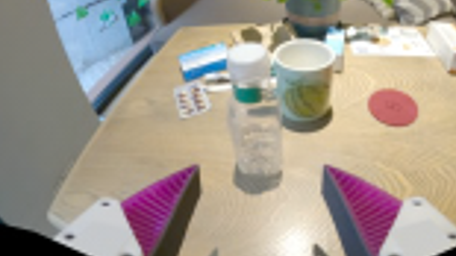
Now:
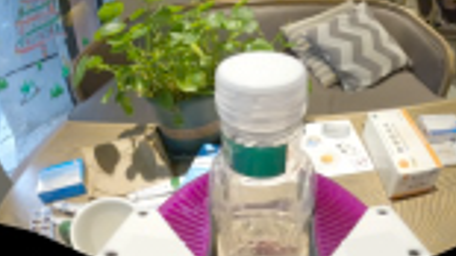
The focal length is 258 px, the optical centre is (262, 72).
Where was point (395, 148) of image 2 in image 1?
[450, 41]
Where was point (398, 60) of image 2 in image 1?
[445, 5]
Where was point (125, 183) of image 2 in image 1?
[268, 56]
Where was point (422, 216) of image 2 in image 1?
out of view
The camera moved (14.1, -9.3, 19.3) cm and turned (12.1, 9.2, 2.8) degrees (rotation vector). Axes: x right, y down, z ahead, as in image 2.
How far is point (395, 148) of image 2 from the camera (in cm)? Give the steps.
Match in image 1: (450, 41)
Lens distortion: too large to triangulate
Depth by eye ≈ 31.6 cm
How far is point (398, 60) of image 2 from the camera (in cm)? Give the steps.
Match in image 1: (445, 5)
Lens distortion: too large to triangulate
Depth by eye ≈ 110.1 cm
